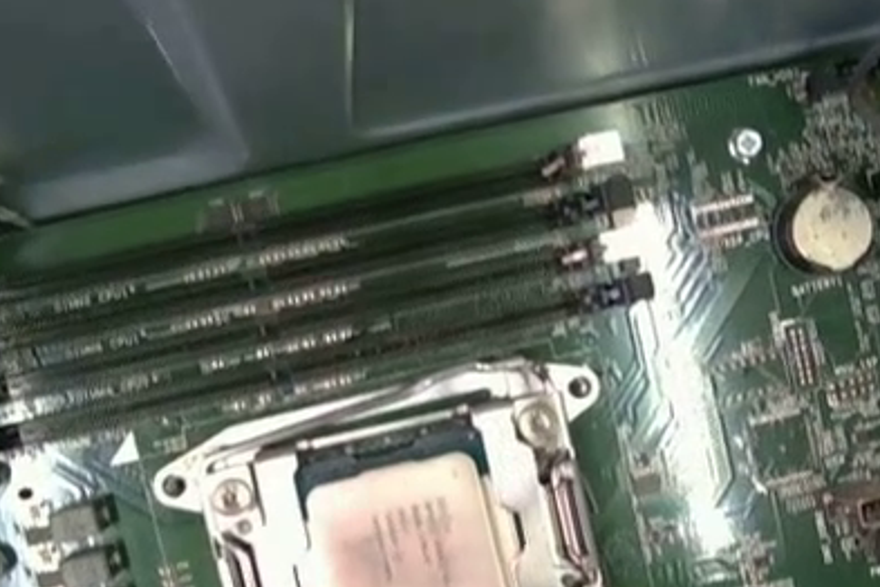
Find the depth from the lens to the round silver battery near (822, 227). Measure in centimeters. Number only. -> 20.5
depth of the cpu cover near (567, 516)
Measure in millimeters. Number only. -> 201
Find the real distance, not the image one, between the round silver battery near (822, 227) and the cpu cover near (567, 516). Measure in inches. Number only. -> 3.5
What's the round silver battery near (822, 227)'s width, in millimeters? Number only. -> 22
